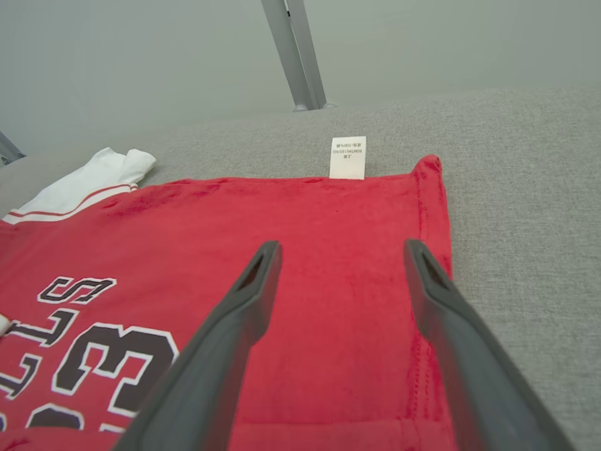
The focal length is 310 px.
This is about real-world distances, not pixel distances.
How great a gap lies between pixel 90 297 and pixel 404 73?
60.0 centimetres

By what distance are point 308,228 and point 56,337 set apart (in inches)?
7.13

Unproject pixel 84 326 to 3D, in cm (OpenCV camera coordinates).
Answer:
(-14.0, 6.6, 21.2)

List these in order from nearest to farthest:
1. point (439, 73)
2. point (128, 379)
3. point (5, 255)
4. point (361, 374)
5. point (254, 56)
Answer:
point (361, 374), point (128, 379), point (5, 255), point (439, 73), point (254, 56)

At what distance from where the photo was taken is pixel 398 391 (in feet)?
0.425

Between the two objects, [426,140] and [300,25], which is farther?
[300,25]

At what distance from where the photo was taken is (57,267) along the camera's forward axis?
0.265m

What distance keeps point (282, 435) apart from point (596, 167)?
248 mm

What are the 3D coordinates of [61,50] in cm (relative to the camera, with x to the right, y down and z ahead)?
(-56.3, -41.3, 75.4)

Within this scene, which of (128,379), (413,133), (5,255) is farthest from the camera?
(5,255)

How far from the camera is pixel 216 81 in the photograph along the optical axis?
2.330 ft

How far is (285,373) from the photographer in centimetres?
15.0

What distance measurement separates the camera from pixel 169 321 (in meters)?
0.187

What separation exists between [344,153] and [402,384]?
0.158m

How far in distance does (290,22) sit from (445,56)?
0.293 meters

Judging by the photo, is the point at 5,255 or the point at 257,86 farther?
the point at 257,86

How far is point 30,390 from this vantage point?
192 millimetres

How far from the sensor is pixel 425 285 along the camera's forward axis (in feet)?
0.273

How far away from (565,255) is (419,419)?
0.119 metres

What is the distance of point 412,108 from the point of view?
1.002 ft

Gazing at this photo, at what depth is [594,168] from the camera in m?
0.187

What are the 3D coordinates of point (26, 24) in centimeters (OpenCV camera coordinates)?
(-62.7, -45.9, 72.5)

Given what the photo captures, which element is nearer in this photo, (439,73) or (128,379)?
(128,379)
